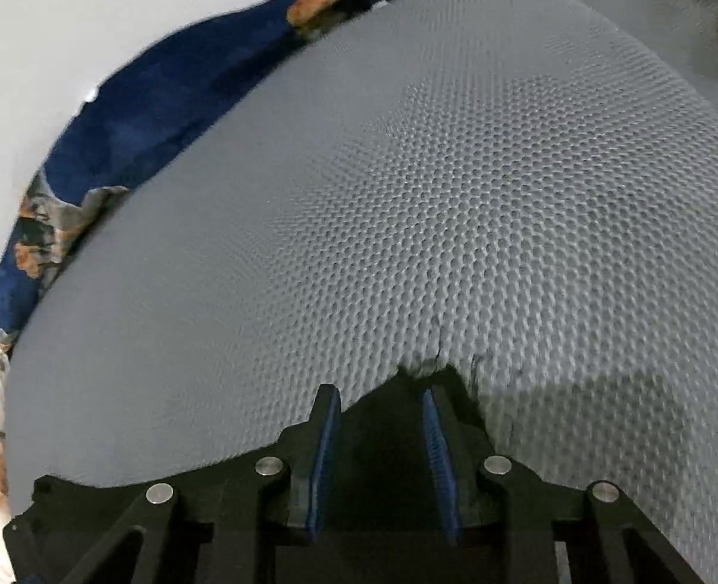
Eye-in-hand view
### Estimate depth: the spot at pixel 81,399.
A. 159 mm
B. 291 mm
B

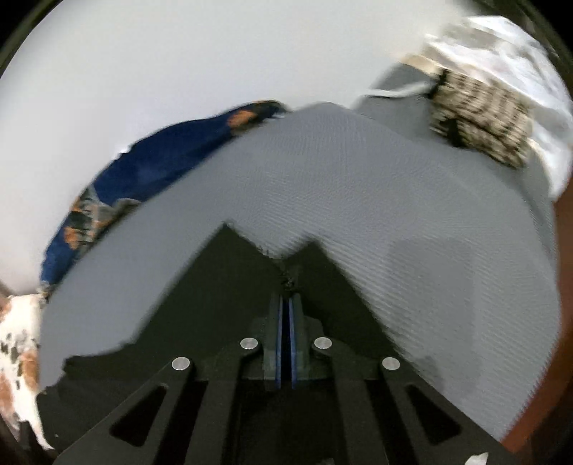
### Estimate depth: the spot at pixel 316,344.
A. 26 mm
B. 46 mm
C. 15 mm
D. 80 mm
D

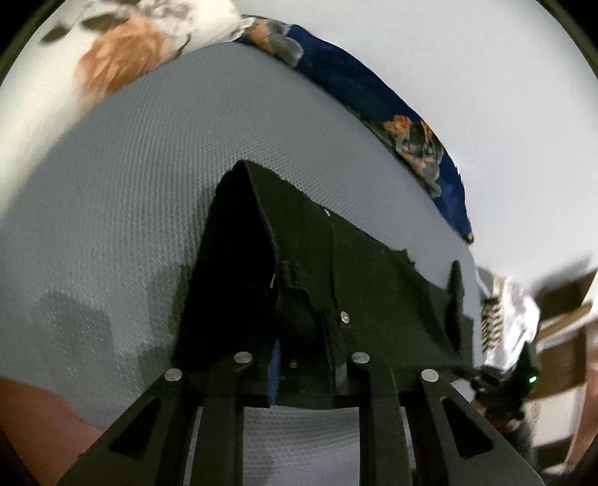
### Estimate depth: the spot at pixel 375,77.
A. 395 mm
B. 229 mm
A

